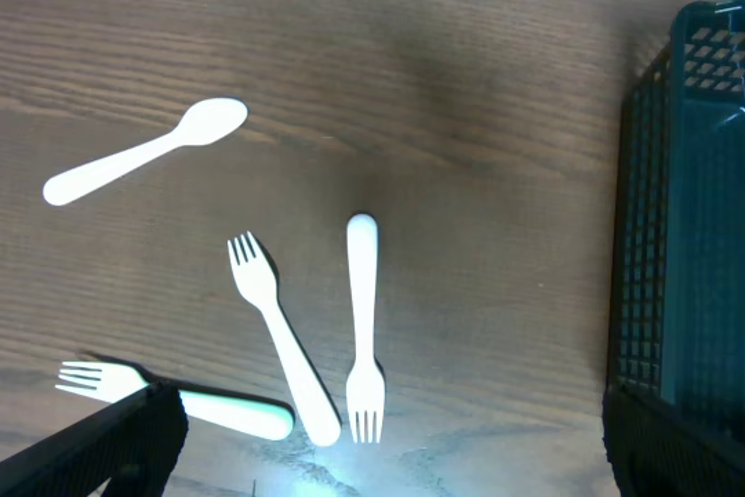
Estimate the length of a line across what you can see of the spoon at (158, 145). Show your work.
True size ≈ 16.1 cm
Edges: (48, 201), (242, 103)
Size in pixels = √((242 - 48)² + (201 - 103)²) = 217 px
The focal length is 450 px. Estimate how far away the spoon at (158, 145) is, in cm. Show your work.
Distance = focal length · true size / size in pixels = 450 · 16.1 / 217 = 33.4 cm
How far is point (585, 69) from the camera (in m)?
0.356
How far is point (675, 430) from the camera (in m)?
0.071
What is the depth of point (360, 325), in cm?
32.0
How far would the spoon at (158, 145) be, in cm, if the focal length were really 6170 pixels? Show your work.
Distance = focal length · true size / size in pixels = 6170 · 16.1 / 217 = 457.8 cm
